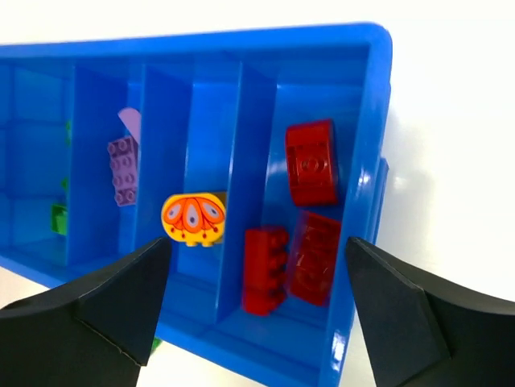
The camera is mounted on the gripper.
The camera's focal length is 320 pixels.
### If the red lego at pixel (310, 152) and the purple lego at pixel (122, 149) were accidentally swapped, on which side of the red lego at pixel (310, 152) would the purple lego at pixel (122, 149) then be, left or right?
Right

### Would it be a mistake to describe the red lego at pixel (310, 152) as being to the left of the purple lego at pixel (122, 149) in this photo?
Yes

